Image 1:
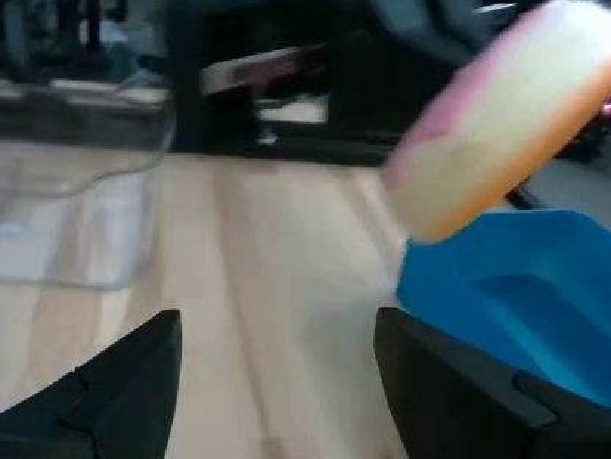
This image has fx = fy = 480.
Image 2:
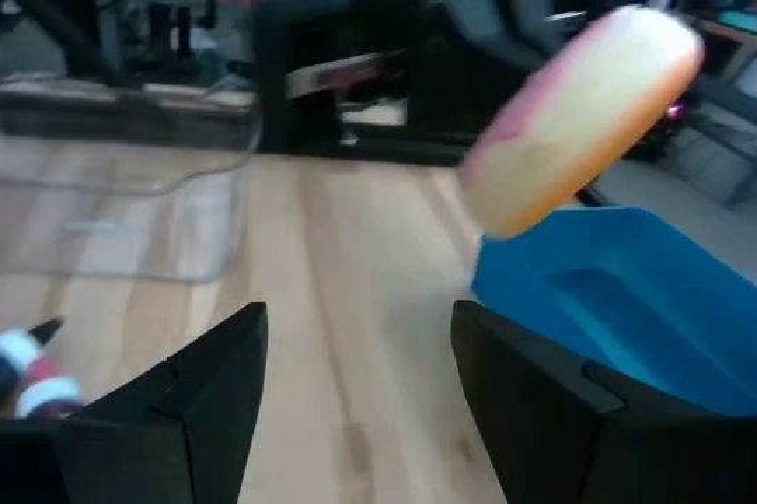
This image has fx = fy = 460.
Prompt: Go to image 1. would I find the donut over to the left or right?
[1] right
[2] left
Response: [1] right

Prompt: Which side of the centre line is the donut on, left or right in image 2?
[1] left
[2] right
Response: [2] right

